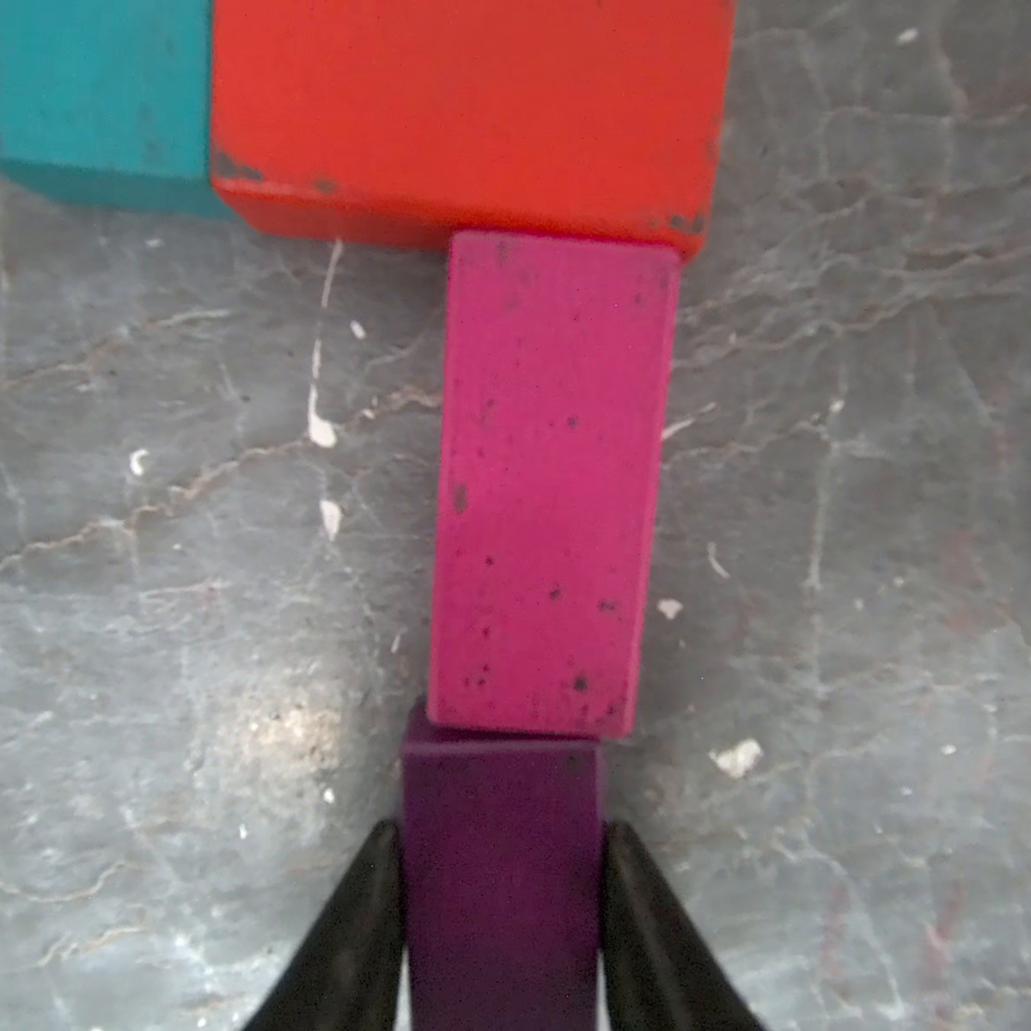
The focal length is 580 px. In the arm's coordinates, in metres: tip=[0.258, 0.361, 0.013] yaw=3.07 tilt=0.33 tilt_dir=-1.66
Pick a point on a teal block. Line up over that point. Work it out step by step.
Teal block: pixel (84, 86)
Spot straight below the gripper: (514, 846)
Error right in the picture ≈ -0.050 m
Error up in the picture ≈ 0.099 m
Picture right, in the arm's axes = (cos(yaw), sin(yaw)) = (cos(3.07), sin(3.07)) = (-0.997, 0.072)
Picture up, in the arm's axes = (-sin(yaw), cos(yaw)) = (-0.072, -0.997)
Move = error right · picture right + error up · picture up = -0.050 · (-0.997, 0.072) + 0.099 · (-0.072, -0.997) = (0.043, -0.102) m
Goal = tip + move = (0.258, 0.361) + (0.043, -0.102) = (0.301, 0.259) m
Distance to move = √(0.043² + (-0.102)²) = 0.111 m
Already lined up (within 0.02 m)? 0.111 ≥ 0.02, so no
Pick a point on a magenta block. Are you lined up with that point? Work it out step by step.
Magenta block: pixel (549, 484)
Spot straight below the gripper: (514, 846)
Error right in the picture ≈ 0.004 m
Error up in the picture ≈ 0.056 m
Picture right, in the arm's axes = (cos(yaw), sin(yaw)) = (cos(3.07), sin(3.07)) = (-0.997, 0.072)
Picture up, in the arm's axes = (-sin(yaw), cos(yaw)) = (-0.072, -0.997)
Move = error right · picture right + error up · picture up = 0.004 · (-0.997, 0.072) + 0.056 · (-0.072, -0.997) = (-0.008, -0.056) m
Goal = tip + move = (0.258, 0.361) + (-0.008, -0.056) = (0.250, 0.305) m
Distance to move = √((-0.008)² + (-0.056)²) = 0.057 m
Lined up (within 0.02 m)? 0.057 ≥ 0.02, so no
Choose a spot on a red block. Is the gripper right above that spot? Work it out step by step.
Red block: pixel (469, 108)
Spot straight below the gripper: (514, 846)
Error right in the picture ≈ -0.006 m
Error up in the picture ≈ 0.097 m
Picture right, in the arm's axes = (cos(yaw), sin(yaw)) = (cos(3.07), sin(3.07)) = (-0.997, 0.072)
Picture up, in the arm's axes = (-sin(yaw), cos(yaw)) = (-0.072, -0.997)
Move = error right · picture right + error up · picture up = -0.006 · (-0.997, 0.072) + 0.097 · (-0.072, -0.997) = (-0.001, -0.097) m
Goal = tip + move = (0.258, 0.361) + (-0.001, -0.097) = (0.257, 0.264) m
Distance to move = √((-0.001)² + (-0.097)²) = 0.097 m
Lined up (within 0.02 m)? 0.097 ≥ 0.02, so no
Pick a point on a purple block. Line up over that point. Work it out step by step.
Purple block: pixel (504, 785)
Spot straight below the gripper: (514, 846)
Error right in the picture ≈ -0.001 m
Error up in the picture ≈ 0.018 m
Picture right, in the arm's axes = (cos(yaw), sin(yaw)) = (cos(3.07), sin(3.07)) = (-0.997, 0.072)
Picture up, in the arm's axes = (-sin(yaw), cos(yaw)) = (-0.072, -0.997)
Move = error right · picture right + error up · picture up = -0.001 · (-0.997, 0.072) + 0.018 · (-0.072, -0.997) = (0.000, -0.018) m
Goal = tip + move = (0.258, 0.361) + (0.000, -0.018) = (0.258, 0.343) m
Distance to move = √(0.000² + (-0.018)²) = 0.018 m
Already lined up (within 0.02 m)? 0.018 < 0.02, so yes
